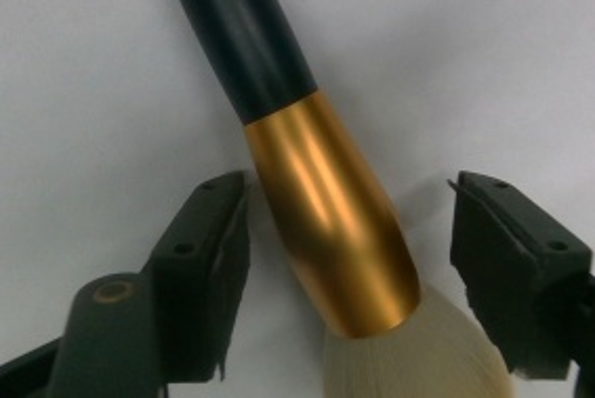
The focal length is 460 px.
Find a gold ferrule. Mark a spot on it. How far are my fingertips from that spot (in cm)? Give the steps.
Where the fingertips would meet: at (346, 209), depth ≈ 11.4 cm
Gold ferrule: at (331, 205), depth ≈ 7.7 cm
Ahead = object depth − fingertip depth = 7.7 − 11.4 = -3.7 cm
Right of the fingertips ≈ -0.6 cm
Down from the fingertips ≈ -0.3 cm
Distance = √(ahead² + right² + down²) = √((-3.7)² + (-0.6)² + (-0.3)²) = 3.8 cm
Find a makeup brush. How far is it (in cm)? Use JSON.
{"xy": [417, 375], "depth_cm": 8.2}
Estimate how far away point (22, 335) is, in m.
0.103
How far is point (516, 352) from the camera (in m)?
0.073
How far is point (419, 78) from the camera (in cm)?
11.1
